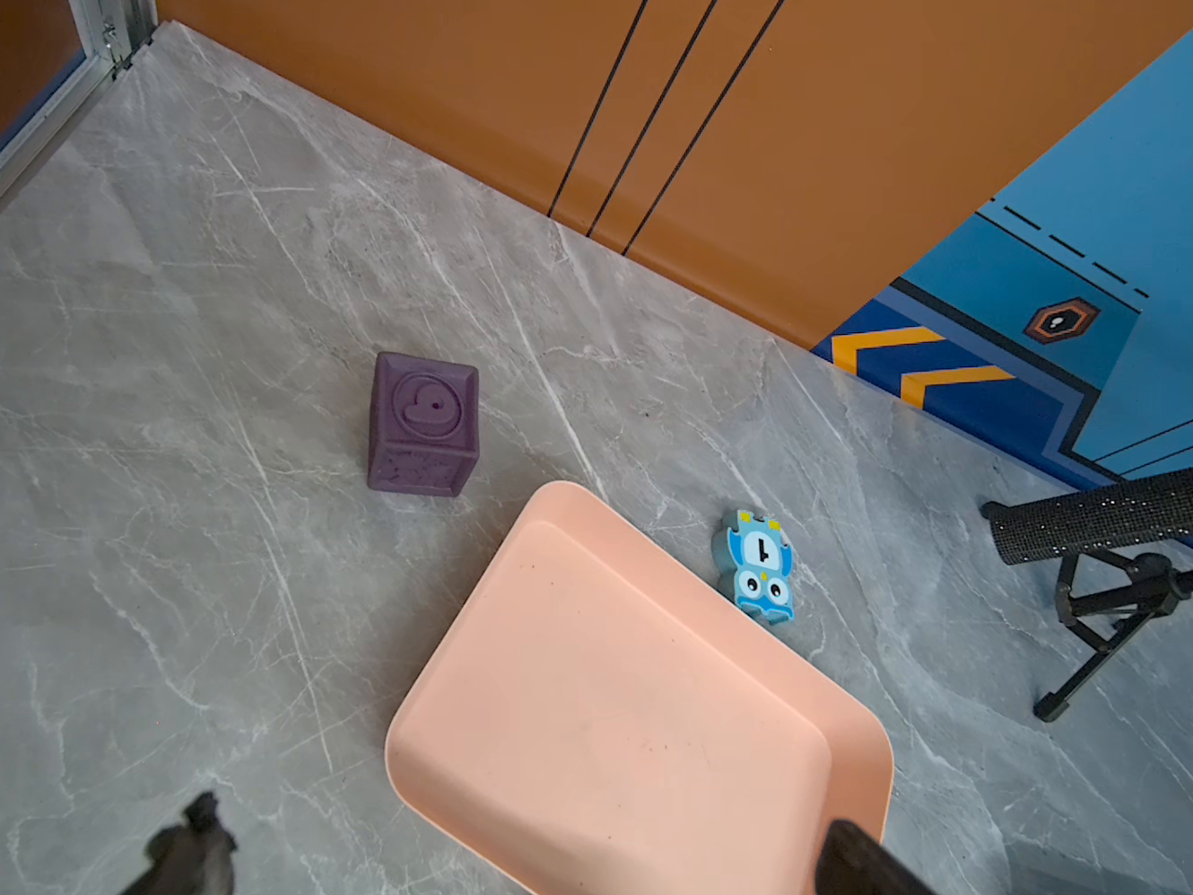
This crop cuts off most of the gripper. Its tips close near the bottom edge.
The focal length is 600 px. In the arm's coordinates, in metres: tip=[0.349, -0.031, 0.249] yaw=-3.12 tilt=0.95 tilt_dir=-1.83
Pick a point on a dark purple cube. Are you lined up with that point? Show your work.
Dark purple cube: at (424, 422)
Spot straight below the gripper: (362, 823)
Offset right in the image: about 0.007 m
Offset up in the image: about 0.181 m
Image right, in the arm's axes = (cos(yaw), sin(yaw)) = (cos(-3.12), sin(-3.12)) = (-1.000, -0.022)
Image up, in the arm's axes = (-sin(yaw), cos(yaw)) = (0.022, -1.000)
Move = offset right * image right + offset up * image up = 0.007 * (-1.000, -0.022) + 0.181 * (0.022, -1.000) = (-0.003, -0.181) m
New position = tip + move = (0.349, -0.031) + (-0.003, -0.181) = (0.346, -0.212) m
Distance to move = sqrt((-0.003)^2 + (-0.181)^2) = 0.181 m
Lined up (within 0.02 m)? 0.181 >= 0.02, so no
